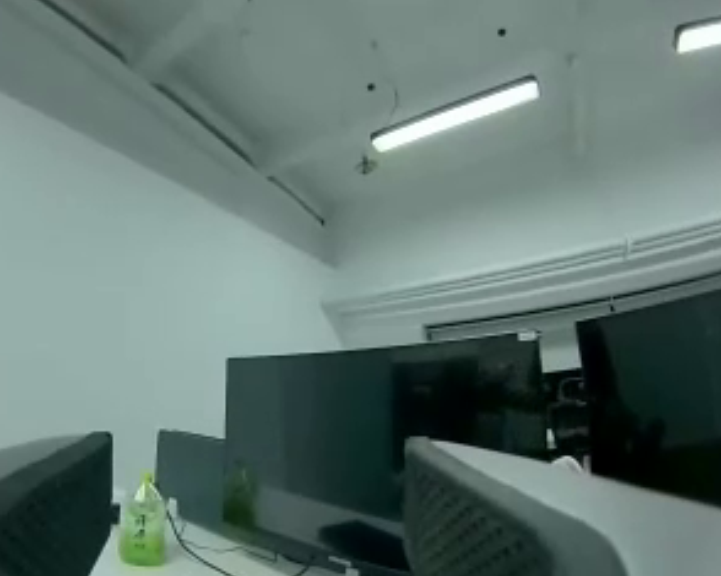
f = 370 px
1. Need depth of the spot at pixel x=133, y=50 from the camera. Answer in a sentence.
The picture puts the spot at pixel x=133, y=50 at a depth of 2.07 meters.
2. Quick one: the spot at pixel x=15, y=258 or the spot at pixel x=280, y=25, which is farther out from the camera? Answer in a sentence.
Ranking the spot at pixel x=280, y=25 and the spot at pixel x=15, y=258 by depth, the farther comes out as the spot at pixel x=280, y=25.
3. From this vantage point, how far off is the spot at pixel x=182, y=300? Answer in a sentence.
The estimated depth of the spot at pixel x=182, y=300 from the camera is 2.11 meters.
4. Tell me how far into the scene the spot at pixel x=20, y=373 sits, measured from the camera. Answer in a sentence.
Measured from the camera, the spot at pixel x=20, y=373 is 1.13 meters away.
